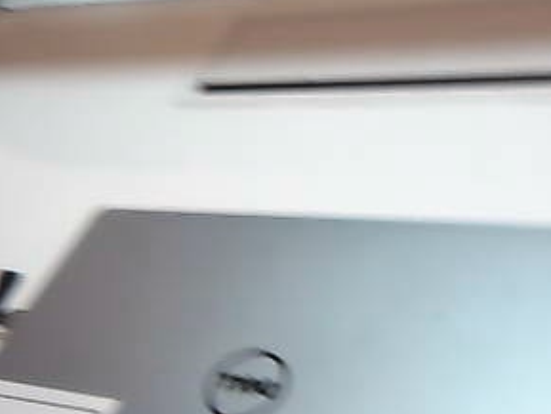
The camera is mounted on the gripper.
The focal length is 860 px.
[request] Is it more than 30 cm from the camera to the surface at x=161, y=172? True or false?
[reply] true
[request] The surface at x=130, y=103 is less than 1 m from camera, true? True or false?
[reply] true
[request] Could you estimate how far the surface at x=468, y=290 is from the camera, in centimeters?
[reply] 40.5 cm
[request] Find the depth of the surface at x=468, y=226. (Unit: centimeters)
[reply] 43.8 cm
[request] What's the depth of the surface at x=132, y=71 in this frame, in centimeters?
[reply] 72.2 cm
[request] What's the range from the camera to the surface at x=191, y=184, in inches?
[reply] 22.7 in
